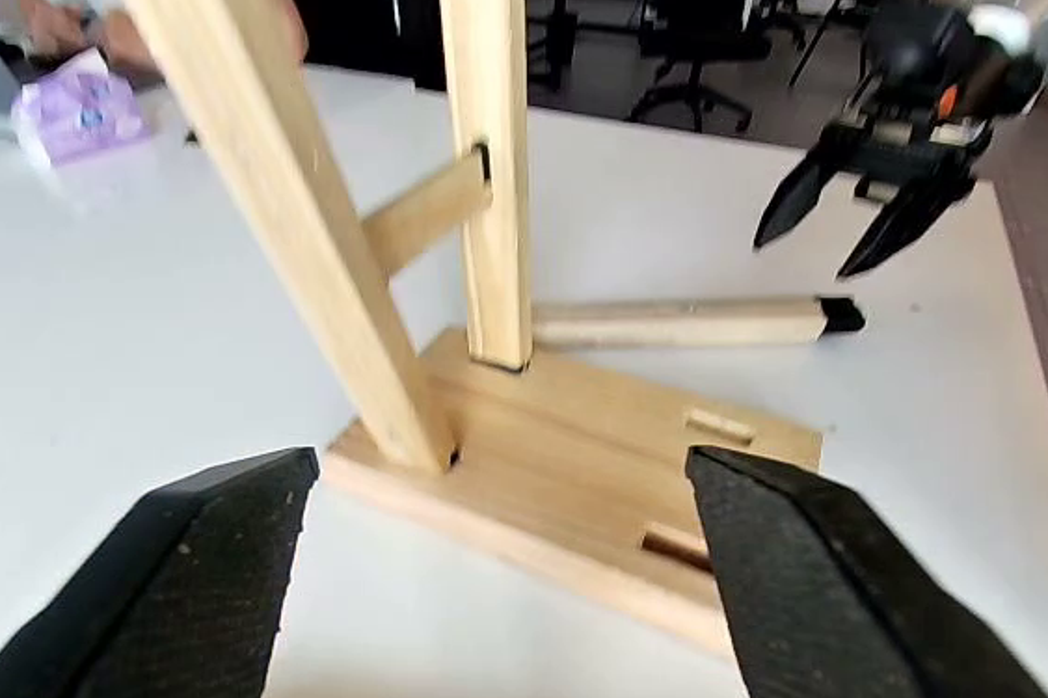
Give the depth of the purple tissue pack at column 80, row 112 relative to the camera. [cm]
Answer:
63.2
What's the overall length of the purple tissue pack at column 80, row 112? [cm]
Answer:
13.7
